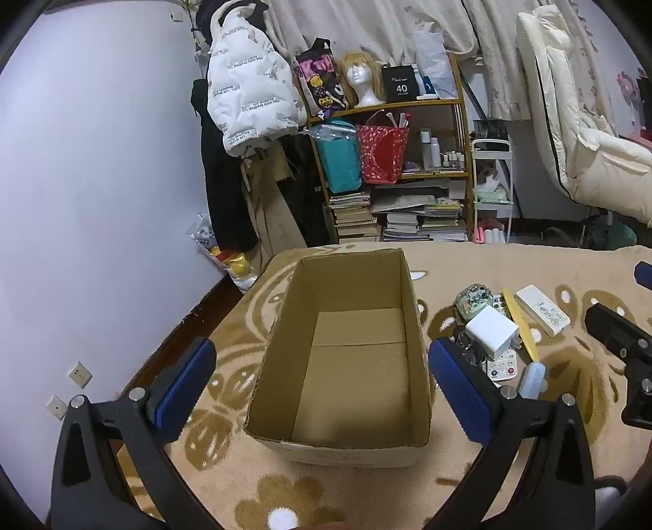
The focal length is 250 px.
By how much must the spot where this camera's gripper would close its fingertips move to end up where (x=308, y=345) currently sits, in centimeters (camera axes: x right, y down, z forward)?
(-1.9, 7.6, 21.1)

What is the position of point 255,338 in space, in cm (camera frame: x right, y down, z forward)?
(-11.8, 12.7, 42.2)

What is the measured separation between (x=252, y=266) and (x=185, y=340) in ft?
1.68

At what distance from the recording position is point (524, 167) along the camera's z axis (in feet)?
3.15

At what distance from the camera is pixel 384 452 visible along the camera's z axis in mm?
137

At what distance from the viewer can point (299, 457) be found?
0.600 feet

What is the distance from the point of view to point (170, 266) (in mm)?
1027

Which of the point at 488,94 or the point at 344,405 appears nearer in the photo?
the point at 344,405

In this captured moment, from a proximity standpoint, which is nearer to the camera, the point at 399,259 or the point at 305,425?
the point at 305,425

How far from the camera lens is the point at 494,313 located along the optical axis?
0.910ft

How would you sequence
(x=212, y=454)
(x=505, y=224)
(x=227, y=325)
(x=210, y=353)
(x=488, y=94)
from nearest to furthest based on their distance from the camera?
(x=210, y=353) < (x=212, y=454) < (x=227, y=325) < (x=488, y=94) < (x=505, y=224)

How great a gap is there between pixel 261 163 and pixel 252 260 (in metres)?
0.47

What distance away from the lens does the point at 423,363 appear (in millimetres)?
198

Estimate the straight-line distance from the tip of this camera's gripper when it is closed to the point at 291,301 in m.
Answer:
0.18

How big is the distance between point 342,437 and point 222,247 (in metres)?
1.03

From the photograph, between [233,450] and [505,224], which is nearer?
[233,450]

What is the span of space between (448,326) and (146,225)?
113.8 cm

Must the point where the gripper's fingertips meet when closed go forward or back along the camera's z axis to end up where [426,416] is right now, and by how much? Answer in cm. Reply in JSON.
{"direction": "forward", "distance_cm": 2.6}

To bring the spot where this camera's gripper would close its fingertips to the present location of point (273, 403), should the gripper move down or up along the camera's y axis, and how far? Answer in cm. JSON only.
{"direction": "down", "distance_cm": 10.3}

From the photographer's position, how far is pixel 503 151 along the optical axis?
759 millimetres

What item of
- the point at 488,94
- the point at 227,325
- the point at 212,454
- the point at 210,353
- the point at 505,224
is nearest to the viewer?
the point at 210,353

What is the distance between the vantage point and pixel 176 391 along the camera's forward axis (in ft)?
0.21

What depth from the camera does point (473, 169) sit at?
2.857 ft

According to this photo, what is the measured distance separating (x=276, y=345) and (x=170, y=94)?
1328 mm

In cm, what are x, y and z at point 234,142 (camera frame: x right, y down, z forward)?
(-29.5, -41.4, 73.9)

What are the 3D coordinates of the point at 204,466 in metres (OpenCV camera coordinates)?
(-0.150, 0.256, 0.217)

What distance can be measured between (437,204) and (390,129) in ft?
1.39
